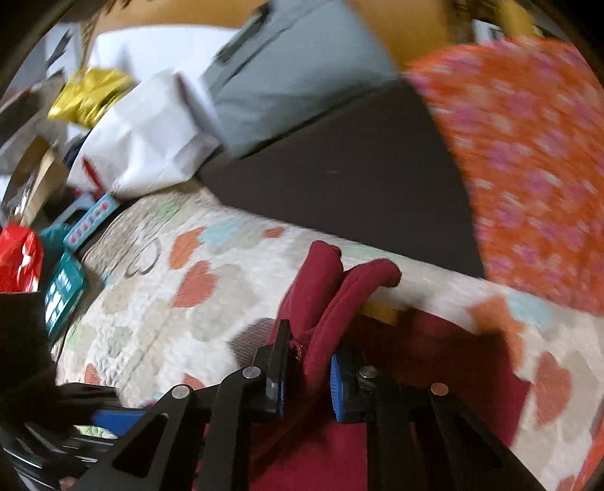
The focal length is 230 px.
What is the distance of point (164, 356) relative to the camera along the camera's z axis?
0.948ft

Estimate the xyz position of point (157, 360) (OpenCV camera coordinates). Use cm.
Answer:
(-22.3, 14.2, 28.5)

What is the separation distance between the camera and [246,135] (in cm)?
38.3

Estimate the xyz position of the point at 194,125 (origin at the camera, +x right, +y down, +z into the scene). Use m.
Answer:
(-0.290, -0.376, 0.487)

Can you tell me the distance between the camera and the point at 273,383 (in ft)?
0.229

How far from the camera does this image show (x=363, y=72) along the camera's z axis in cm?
22.0

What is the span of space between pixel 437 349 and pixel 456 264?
0.154 metres

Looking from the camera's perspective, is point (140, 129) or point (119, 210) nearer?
point (140, 129)

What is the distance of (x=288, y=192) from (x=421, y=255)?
0.247 meters

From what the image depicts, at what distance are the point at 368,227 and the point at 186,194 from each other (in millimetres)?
506

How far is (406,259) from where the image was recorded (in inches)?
12.67

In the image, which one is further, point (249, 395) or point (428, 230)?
point (428, 230)

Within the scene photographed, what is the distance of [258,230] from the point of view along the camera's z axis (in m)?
0.424

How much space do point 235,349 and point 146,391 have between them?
0.551ft

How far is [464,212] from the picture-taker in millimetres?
237

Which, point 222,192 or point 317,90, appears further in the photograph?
point 222,192

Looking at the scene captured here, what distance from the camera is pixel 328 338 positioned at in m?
0.090

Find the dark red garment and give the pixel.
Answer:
[332,302]
